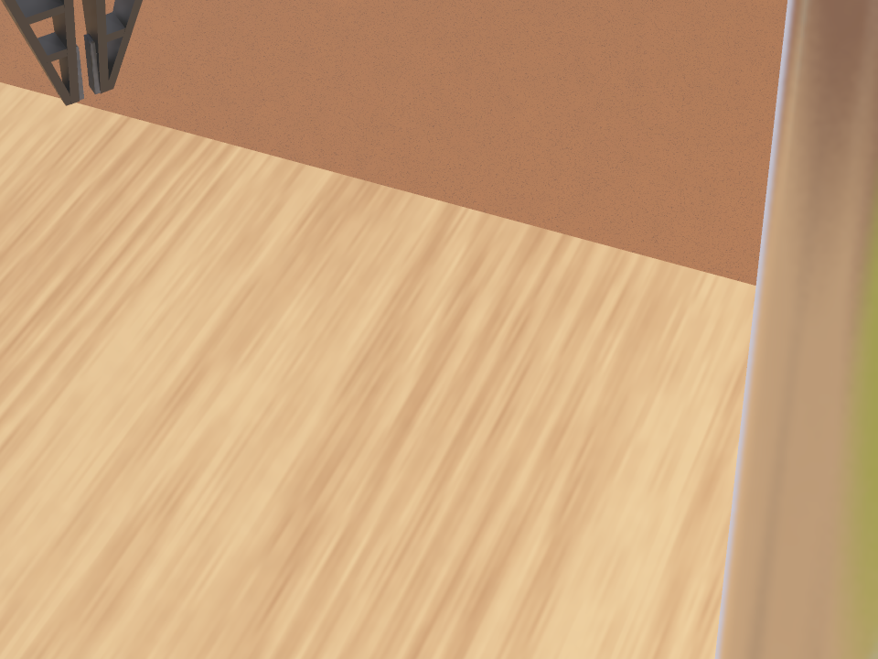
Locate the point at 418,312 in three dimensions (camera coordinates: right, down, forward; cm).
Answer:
(-0.9, -0.8, 88.7)

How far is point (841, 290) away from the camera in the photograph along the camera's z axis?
0.192m

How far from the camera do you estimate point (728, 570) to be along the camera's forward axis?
9.40 inches

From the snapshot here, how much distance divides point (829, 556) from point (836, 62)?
0.059 m

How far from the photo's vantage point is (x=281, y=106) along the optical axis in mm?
2512

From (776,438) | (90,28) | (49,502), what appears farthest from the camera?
(49,502)

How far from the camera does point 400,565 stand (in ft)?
2.543

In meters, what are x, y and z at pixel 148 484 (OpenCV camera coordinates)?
(-0.120, 0.064, 0.804)

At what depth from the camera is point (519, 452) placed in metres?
0.823

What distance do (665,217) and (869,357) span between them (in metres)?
2.186

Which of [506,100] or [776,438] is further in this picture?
[506,100]

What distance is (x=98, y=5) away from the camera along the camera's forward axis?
537 mm

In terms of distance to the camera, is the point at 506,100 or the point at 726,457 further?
the point at 506,100

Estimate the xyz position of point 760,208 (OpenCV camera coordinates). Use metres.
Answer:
(0.395, -0.149, 2.382)

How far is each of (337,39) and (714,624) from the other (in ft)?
6.412

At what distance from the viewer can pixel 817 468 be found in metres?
0.207

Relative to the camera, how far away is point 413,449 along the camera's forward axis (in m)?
0.822

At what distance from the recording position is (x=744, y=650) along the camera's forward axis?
235mm

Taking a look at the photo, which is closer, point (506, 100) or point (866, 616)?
point (866, 616)

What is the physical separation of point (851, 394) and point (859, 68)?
0.037m

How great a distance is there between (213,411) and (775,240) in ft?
2.130

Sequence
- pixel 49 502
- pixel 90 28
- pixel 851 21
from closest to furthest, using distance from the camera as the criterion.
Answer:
1. pixel 851 21
2. pixel 90 28
3. pixel 49 502

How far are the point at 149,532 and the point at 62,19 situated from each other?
30.0 centimetres
